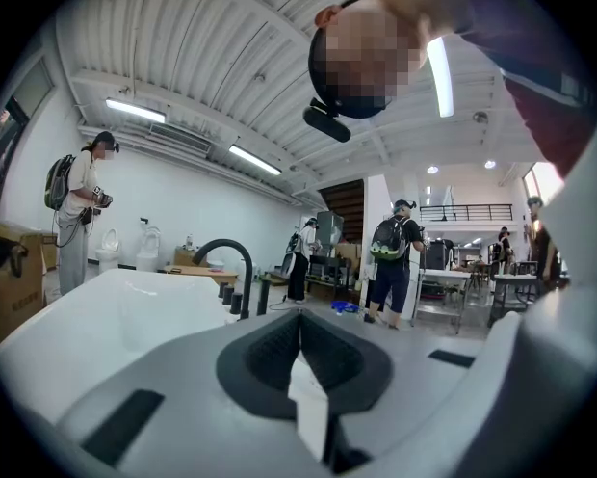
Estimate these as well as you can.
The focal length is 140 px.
depth to the black faucet near (248, 272) - 0.49 m
shallower of point (414, 196) and point (215, 116) - point (215, 116)
camera distance difference point (302, 187) vs point (395, 118) - 2.54 m
point (194, 186) depth estimate - 2.78 m
distance from camera to point (318, 263) - 2.59 m
point (358, 199) camera range - 3.58 m
3D dist point (358, 199) to the black faucet near (248, 272) - 3.75 m
